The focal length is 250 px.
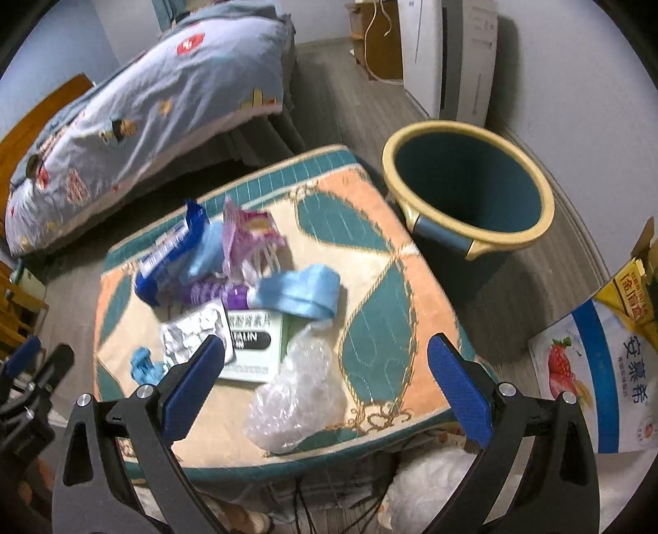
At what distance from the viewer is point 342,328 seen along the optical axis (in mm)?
240

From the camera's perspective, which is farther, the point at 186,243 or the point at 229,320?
the point at 186,243

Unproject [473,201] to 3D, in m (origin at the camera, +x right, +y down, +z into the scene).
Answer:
(0.296, -0.136, 0.433)

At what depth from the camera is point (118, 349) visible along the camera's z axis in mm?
266

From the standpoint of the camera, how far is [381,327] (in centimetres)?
23.3

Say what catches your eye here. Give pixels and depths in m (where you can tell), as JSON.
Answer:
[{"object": "strawberry", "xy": [560, 360]}, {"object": "clear plastic bag", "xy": [300, 393]}, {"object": "light blue wrapper", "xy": [298, 294], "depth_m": 0.229}, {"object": "green-white box", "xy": [253, 343], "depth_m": 0.227}]

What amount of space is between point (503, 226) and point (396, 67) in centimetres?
119.7

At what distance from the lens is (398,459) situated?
0.31m

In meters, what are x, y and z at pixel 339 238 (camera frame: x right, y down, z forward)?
(0.016, -0.036, 0.293)

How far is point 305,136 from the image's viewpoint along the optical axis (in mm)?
849

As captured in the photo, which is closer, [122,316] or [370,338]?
[370,338]

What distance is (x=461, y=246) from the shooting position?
0.772ft

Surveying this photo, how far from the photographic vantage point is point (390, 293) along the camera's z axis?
0.25 meters

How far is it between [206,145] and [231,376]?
55.2 cm

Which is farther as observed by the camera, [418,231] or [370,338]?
[418,231]

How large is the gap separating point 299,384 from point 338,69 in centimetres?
183.7

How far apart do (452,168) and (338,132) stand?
56.4 cm

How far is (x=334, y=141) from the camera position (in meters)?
0.80
